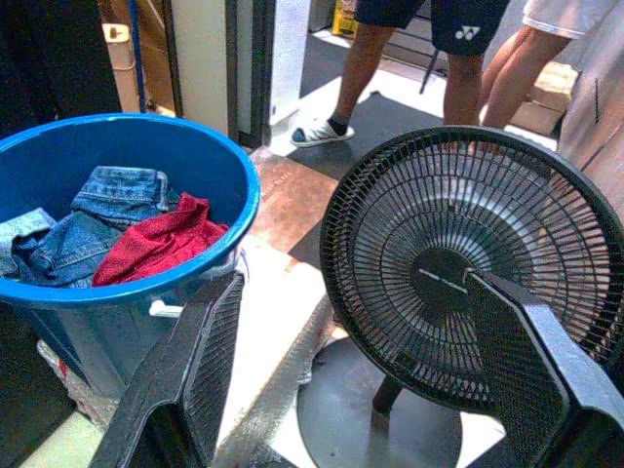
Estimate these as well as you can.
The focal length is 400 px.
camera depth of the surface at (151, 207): 549 mm
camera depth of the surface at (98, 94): 573 mm
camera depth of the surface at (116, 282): 523 mm
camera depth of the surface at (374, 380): 854 mm
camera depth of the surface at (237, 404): 569 mm
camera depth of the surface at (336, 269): 554 mm
